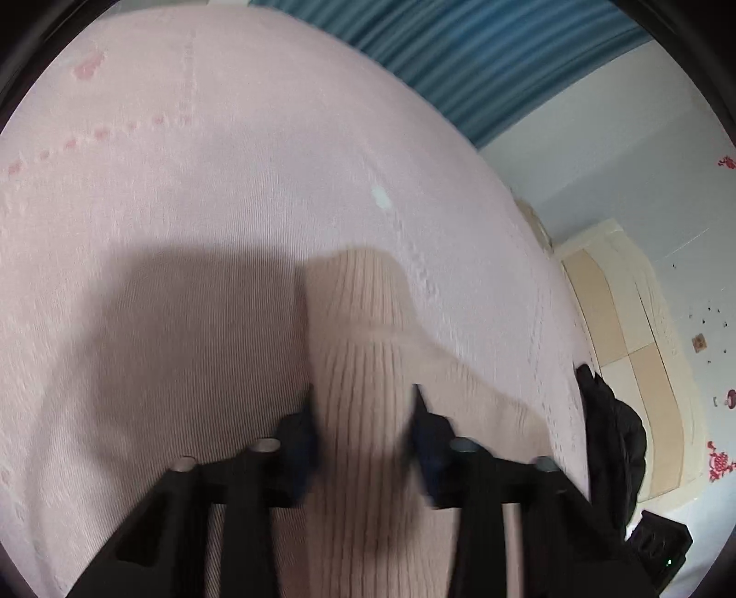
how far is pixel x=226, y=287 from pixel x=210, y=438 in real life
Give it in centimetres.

The distance of pixel x=210, y=438 from pixel x=226, y=287 is about 7 centimeters.

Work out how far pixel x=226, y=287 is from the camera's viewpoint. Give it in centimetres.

Along the camera's viewing axis, pixel x=226, y=287 is 12 centimeters out.

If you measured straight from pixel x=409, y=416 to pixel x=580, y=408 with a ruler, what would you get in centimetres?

Straight-line distance, pixel x=409, y=416 to pixel x=580, y=408: 75 centimeters.

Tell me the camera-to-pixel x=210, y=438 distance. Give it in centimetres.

The distance from the camera to pixel x=210, y=438 is 9 centimeters.

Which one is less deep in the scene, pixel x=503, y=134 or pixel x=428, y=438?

Between pixel x=503, y=134 and pixel x=428, y=438, the one closer to the camera is pixel x=428, y=438.

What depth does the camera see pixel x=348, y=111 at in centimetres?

From the viewpoint of this photo, pixel x=348, y=111 is 32 centimeters away.

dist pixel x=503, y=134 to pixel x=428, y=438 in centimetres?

Pixel x=428, y=438 lies at a distance from pixel x=503, y=134 of about 217 centimeters.

